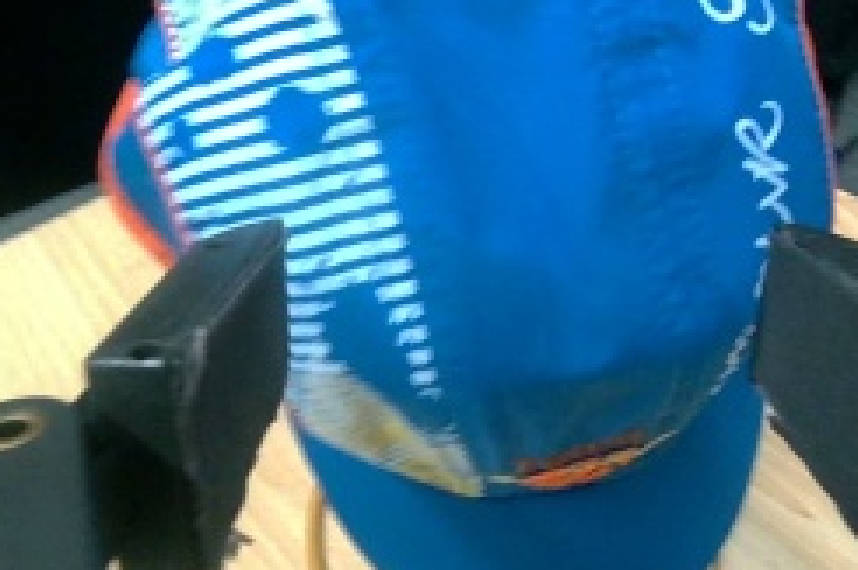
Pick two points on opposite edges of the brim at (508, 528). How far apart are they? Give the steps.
True size ≈ 12.4 cm
Endpoints: (358, 547), (741, 501)
Apparent size = √((741 − 358)² + (547 − 501)²) = 386 px
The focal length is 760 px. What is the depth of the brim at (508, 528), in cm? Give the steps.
Depth = focal length × true size / apparent size = 760 × 12.4 / 386 = 24.4 cm
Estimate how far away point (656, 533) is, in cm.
23.2
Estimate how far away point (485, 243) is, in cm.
12.7
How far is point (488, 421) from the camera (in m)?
0.142
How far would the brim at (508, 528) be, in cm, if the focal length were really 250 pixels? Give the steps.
Depth = focal length × true size / apparent size = 250 × 12.4 / 386 = 8.0 cm
